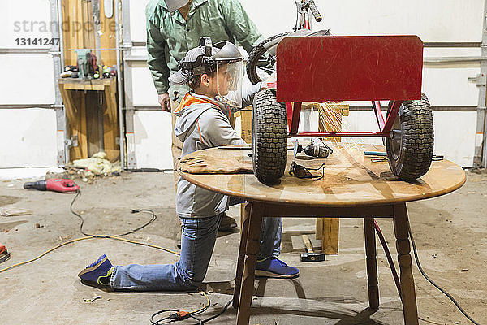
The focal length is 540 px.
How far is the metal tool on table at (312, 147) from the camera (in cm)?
232.0
